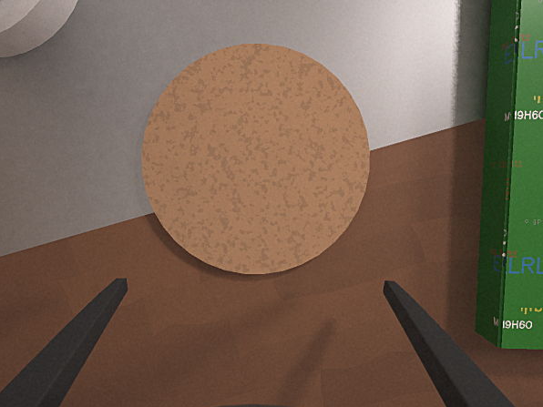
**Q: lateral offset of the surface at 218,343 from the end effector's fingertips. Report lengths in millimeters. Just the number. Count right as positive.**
-19

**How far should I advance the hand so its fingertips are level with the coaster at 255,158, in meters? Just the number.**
0.034

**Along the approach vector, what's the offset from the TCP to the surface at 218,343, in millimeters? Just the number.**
12

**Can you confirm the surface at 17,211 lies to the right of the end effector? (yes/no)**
No

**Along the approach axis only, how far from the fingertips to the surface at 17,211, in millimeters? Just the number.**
37

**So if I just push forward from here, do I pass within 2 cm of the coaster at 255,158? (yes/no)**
No

